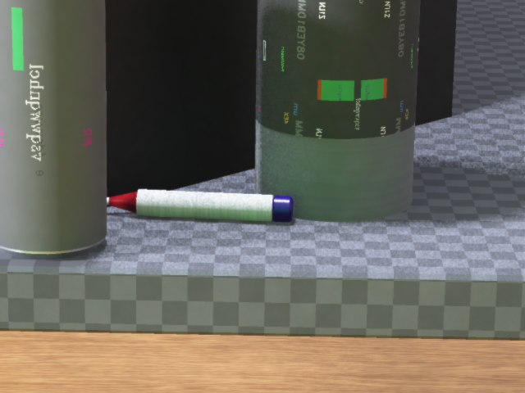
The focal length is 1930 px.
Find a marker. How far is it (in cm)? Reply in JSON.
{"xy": [206, 205], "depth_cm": 88.8}
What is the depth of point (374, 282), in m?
0.826
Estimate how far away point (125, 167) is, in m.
0.913
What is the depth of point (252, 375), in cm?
249.8
